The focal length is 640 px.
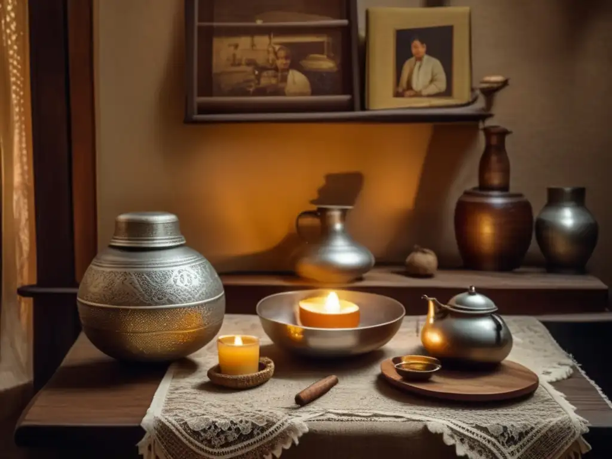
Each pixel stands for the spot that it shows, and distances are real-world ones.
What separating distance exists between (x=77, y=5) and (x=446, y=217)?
1.20m

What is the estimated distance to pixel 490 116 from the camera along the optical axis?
170 cm

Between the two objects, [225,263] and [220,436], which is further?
[225,263]

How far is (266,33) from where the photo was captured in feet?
5.68

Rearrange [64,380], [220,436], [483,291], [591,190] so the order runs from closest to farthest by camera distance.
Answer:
[220,436] < [64,380] < [483,291] < [591,190]

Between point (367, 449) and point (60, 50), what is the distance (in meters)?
1.41

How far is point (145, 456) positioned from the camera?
33.4 inches

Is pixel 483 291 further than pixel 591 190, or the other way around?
pixel 591 190

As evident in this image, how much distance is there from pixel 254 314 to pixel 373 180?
21.0 inches

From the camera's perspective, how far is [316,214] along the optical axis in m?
1.67

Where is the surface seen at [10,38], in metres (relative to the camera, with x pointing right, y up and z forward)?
(-0.89, 0.57, 1.91)

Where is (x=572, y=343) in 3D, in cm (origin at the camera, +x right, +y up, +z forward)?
(66, -28, 158)

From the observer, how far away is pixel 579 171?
184cm

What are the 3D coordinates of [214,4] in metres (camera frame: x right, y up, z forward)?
(-0.25, 0.61, 1.73)

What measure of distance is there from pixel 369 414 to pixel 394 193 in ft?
3.46

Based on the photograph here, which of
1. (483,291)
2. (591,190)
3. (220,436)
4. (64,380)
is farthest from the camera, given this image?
(591,190)

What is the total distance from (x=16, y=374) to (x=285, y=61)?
1.27 m

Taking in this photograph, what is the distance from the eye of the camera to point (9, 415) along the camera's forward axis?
75.7 inches

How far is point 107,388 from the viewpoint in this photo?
0.99 m

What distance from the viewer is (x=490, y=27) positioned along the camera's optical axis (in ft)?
5.92

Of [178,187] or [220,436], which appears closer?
[220,436]

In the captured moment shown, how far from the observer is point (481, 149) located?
1843 mm

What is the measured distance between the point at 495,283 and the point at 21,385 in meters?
1.46
